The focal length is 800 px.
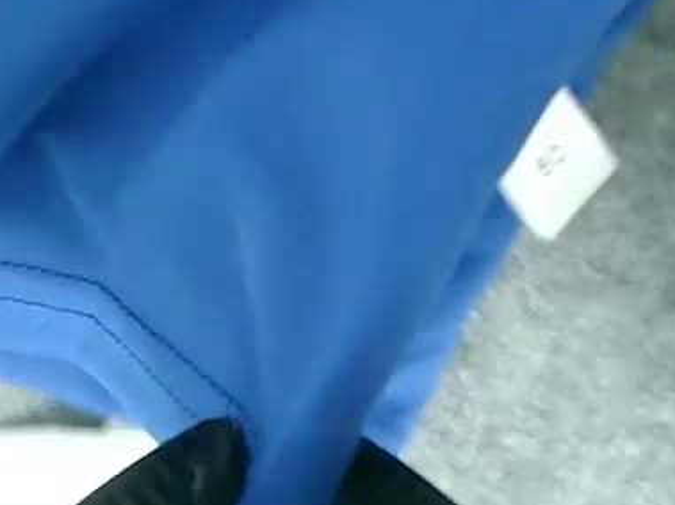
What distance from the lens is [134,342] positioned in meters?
0.145

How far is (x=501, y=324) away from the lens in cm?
17.4

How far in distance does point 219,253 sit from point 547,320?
75mm

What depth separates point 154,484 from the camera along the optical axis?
110mm

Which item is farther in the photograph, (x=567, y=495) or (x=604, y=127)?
(x=567, y=495)

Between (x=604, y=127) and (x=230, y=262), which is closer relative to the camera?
(x=230, y=262)

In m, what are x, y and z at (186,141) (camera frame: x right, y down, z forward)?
(-0.026, -0.019, 0.137)

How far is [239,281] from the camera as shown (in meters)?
0.140

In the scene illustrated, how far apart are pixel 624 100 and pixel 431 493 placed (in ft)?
0.291

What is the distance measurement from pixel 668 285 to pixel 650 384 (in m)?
0.024

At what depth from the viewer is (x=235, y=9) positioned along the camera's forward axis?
0.433 feet

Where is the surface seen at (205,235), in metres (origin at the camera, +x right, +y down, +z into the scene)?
(-0.023, -0.003, 0.140)

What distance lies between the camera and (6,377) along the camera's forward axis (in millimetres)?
157

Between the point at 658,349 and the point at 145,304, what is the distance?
0.112 m

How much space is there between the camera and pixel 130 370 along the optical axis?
0.144 m

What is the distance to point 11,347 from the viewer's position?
0.143 meters

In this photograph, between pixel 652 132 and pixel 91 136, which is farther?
pixel 652 132

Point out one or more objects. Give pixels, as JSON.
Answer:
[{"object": "small white label", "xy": [553, 164]}]
